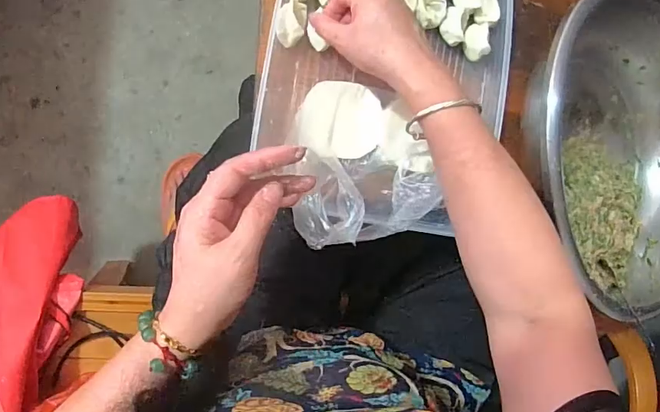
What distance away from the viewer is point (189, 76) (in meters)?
0.921

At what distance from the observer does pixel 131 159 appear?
0.891 m

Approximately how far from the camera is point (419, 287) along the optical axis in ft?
2.039

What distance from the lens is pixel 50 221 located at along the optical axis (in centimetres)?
55.5

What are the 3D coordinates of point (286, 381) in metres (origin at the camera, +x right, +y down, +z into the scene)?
(-0.032, 0.134, 0.343)

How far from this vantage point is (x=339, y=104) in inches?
17.37

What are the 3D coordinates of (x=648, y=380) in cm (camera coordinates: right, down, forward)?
(54.7, 26.5, 62.1)

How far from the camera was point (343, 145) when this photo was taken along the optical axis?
44.4cm

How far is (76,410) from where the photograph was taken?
300 millimetres

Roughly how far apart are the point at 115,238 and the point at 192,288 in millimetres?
707

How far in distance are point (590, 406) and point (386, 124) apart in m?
0.311

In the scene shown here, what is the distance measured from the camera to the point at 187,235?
0.961 ft

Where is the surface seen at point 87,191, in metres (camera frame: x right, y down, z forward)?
(-0.492, -0.041, 0.878)

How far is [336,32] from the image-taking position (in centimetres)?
38.8
